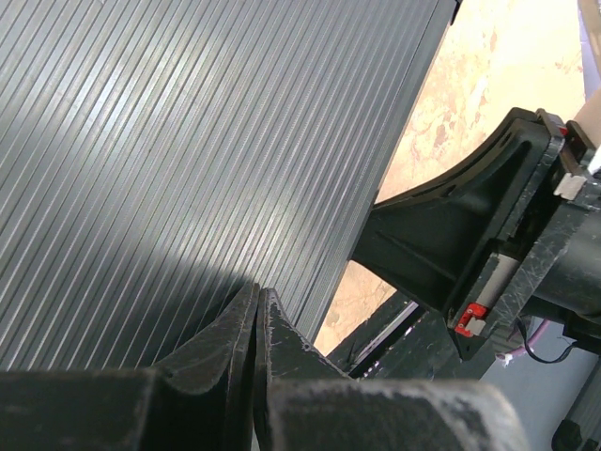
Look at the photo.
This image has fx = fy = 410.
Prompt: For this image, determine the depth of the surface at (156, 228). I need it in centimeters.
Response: 12.9 cm.

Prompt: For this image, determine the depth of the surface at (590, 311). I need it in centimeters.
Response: 18.7 cm.

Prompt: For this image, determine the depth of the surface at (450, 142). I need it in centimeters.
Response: 37.1 cm.

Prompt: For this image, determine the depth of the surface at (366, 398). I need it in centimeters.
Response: 3.2 cm.

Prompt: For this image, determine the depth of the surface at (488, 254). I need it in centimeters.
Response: 18.3 cm.

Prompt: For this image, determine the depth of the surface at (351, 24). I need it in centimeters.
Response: 16.5 cm.

